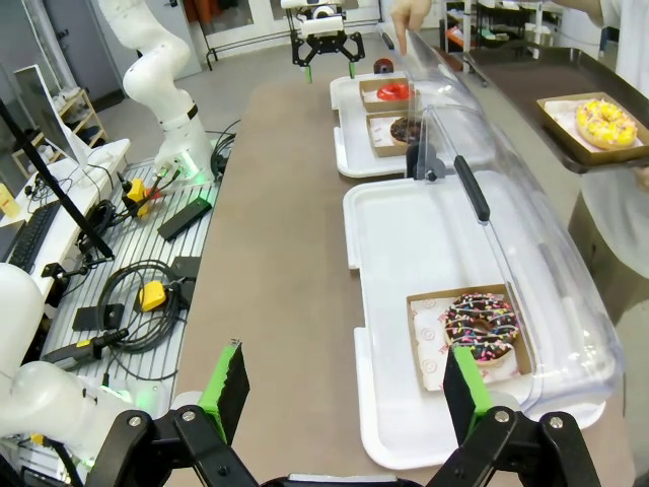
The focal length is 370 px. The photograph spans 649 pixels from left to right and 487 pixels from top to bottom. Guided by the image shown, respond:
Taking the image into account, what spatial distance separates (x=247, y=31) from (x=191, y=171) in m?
3.654

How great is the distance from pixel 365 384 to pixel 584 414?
10.87 inches

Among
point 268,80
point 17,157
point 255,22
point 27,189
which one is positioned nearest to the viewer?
point 27,189

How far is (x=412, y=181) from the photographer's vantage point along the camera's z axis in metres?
0.620

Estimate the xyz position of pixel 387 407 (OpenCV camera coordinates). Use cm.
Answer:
(7.3, 18.3, 40.1)

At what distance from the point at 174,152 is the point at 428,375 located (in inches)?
34.95

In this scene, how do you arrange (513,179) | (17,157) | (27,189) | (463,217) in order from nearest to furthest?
1. (513,179)
2. (463,217)
3. (27,189)
4. (17,157)

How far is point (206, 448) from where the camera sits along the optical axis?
0.265 ft

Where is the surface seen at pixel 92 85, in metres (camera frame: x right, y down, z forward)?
(-2.769, -1.969, 3.449)

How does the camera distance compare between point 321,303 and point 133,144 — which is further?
point 133,144

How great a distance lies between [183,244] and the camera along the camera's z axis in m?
0.860

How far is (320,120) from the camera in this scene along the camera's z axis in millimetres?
856

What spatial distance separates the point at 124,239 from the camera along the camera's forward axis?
2.986ft

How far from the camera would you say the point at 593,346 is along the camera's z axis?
0.255 metres

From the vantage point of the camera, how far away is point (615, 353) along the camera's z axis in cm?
24.9

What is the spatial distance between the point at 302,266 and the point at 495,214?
317 mm

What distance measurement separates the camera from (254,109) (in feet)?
3.154

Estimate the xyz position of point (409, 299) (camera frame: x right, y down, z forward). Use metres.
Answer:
(0.112, 0.065, 0.480)

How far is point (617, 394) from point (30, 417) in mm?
744

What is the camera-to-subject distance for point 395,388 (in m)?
0.417

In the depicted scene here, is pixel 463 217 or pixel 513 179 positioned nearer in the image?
pixel 513 179

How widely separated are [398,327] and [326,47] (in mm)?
542

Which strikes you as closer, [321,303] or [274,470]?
[274,470]
